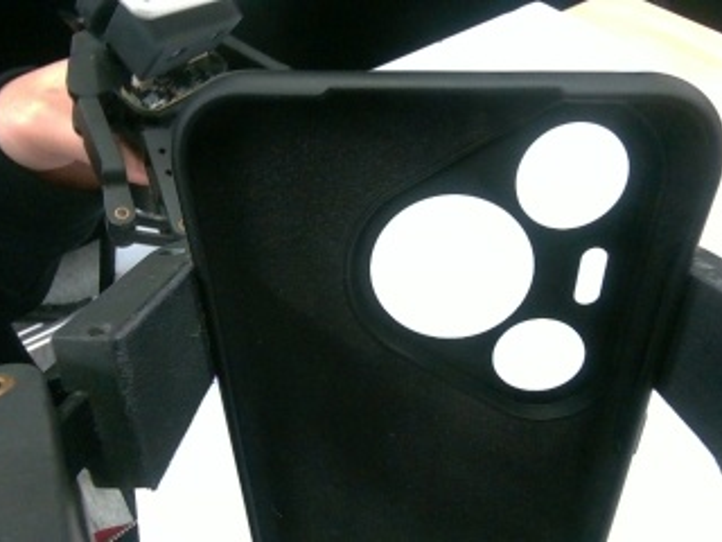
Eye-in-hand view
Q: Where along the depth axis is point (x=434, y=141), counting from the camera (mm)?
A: Approximately 61 mm
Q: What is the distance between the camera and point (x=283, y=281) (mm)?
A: Approximately 74 mm
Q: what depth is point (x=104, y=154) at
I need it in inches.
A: Approximately 7.4 in
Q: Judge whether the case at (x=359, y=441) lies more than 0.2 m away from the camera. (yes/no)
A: No
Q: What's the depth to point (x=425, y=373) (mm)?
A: Approximately 84 mm
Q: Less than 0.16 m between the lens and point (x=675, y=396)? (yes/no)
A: Yes
